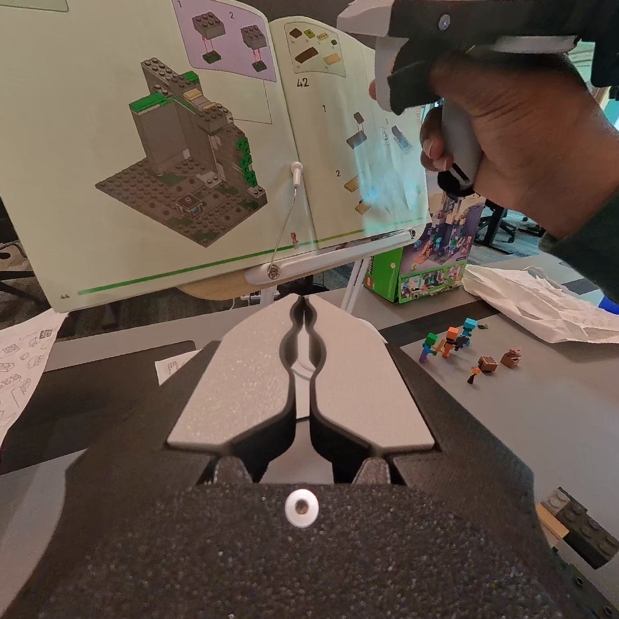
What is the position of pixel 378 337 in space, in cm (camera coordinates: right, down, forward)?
(2.5, 1.0, 9.9)

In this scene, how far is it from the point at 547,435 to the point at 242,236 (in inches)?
14.81

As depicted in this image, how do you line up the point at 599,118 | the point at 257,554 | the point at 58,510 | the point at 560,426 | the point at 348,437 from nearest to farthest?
the point at 257,554
the point at 348,437
the point at 599,118
the point at 58,510
the point at 560,426

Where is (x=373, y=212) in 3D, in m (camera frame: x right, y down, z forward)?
(0.063, -0.094, 0.276)

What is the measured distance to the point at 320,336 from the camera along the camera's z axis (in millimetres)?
98

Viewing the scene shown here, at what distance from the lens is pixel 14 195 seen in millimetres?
147

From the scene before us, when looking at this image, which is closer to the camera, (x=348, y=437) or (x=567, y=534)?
(x=348, y=437)

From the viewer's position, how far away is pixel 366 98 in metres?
0.273

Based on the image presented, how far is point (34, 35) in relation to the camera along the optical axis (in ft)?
0.486

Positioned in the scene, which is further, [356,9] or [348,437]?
[356,9]

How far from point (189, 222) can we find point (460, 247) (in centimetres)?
52.0

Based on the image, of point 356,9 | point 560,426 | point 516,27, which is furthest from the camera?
point 560,426

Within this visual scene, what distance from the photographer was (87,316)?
1.625m

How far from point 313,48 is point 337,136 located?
6.6 centimetres

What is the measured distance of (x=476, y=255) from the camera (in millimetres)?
2818

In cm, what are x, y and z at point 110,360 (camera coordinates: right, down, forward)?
(-26.4, 6.8, 36.4)

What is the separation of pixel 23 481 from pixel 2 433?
0.066m

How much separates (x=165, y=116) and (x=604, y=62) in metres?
0.246

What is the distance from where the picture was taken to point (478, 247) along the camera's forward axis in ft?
10.022

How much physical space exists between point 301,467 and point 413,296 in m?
0.380

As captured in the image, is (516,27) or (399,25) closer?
(516,27)

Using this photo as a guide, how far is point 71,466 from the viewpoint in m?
0.238

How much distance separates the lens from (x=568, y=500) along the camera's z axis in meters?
0.164
